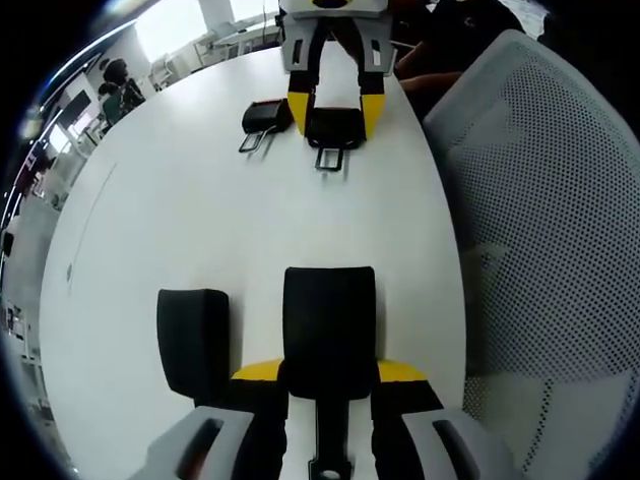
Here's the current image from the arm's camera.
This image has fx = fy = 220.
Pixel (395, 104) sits 0.222 metres from the camera.
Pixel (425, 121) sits 0.210 metres from the camera.
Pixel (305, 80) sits 0.156 metres from the camera.
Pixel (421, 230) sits 0.149 metres from the camera.
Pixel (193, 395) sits 0.094 metres from the camera.
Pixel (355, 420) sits 0.100 metres from the camera.
